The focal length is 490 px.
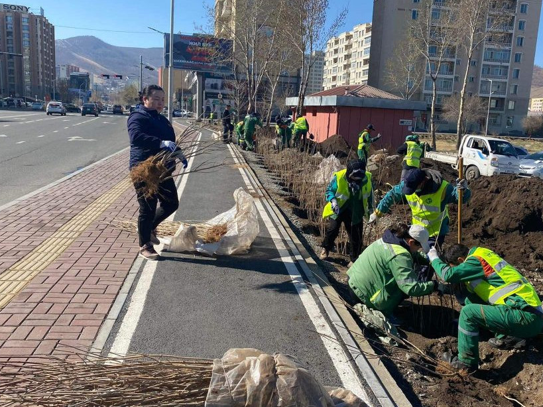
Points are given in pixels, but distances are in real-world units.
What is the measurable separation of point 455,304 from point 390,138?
60.5ft

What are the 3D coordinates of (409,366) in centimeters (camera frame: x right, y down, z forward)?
(115, 136, 409)

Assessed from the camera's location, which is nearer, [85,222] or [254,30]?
[85,222]

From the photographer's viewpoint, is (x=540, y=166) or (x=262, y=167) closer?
(x=262, y=167)

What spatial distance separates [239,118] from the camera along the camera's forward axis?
3191cm

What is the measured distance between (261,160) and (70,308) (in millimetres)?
14168

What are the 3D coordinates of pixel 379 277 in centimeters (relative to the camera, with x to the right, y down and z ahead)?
(107, 73, 485)

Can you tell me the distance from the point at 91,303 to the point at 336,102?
64.2ft

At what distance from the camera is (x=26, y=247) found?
6.13 meters

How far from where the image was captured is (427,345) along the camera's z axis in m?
4.71

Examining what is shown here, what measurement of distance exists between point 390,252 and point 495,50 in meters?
83.9

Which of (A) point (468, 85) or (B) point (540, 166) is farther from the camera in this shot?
(A) point (468, 85)

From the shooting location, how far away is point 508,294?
4237mm

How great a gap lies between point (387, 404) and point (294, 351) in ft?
2.99

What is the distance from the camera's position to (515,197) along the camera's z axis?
396 inches

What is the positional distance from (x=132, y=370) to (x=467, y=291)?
350cm

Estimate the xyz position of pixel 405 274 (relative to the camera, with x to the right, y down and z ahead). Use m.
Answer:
(1.25, 0.66, 4.58)

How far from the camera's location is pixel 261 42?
29627 millimetres

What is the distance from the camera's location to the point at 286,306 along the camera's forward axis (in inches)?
190

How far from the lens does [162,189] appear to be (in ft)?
18.9

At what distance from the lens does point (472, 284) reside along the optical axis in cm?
450

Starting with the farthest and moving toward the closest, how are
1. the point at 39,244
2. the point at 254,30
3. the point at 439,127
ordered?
the point at 439,127 > the point at 254,30 > the point at 39,244

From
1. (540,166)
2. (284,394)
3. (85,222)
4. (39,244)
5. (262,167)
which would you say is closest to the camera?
(284,394)
